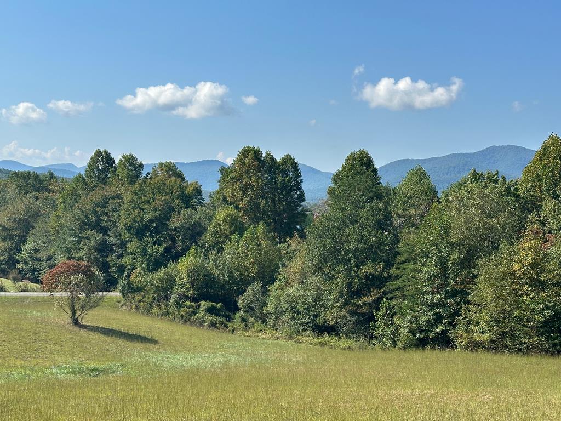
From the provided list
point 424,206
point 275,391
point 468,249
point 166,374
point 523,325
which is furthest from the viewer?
point 424,206

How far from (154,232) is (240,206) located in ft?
47.5

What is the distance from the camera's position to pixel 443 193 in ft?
178

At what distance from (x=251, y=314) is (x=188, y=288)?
8775 mm

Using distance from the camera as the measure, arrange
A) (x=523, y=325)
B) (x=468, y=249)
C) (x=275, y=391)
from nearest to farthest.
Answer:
(x=275, y=391) → (x=523, y=325) → (x=468, y=249)

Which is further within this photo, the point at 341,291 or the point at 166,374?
the point at 341,291

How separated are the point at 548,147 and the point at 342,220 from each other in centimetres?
2139

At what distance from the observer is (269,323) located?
54.5 meters

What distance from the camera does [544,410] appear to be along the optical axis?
16891 millimetres

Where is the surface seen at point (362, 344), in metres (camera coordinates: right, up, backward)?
(7.54, -12.33, -44.72)

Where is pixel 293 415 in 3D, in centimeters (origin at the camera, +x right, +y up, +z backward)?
(46, -696, -1653)

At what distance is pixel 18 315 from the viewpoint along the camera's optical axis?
44.7m

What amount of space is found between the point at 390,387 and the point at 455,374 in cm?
588

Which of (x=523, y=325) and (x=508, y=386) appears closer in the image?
(x=508, y=386)

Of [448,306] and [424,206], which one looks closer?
[448,306]

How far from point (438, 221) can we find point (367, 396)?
2754 centimetres

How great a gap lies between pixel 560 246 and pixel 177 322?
39476 millimetres

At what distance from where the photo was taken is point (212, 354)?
3697 cm

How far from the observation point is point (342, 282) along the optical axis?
48.9m

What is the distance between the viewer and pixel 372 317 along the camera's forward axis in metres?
49.9

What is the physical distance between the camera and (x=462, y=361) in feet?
106

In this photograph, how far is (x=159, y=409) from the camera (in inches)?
691

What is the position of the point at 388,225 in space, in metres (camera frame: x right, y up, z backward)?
(12.03, -1.62, -54.31)
